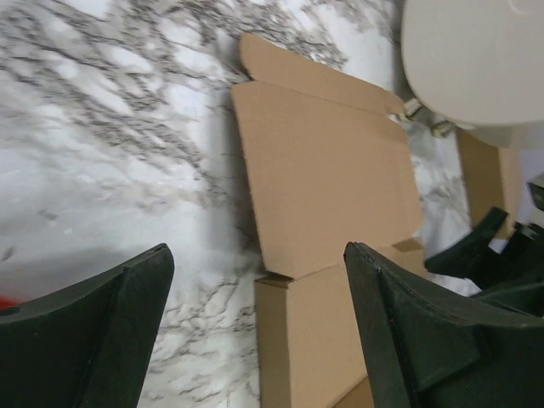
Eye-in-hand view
[INFO] viewer distance to the spot at pixel (x=159, y=222): 17.3 cm.
[INFO] the spot at pixel (x=373, y=117) range from camera: 32.5 cm.
[INFO] 3D dist the spot at pixel (x=22, y=219) to the spot at pixel (x=484, y=102): 36.3 cm.
[INFO] the spot at pixel (x=58, y=359) camera depth: 6.8 cm.
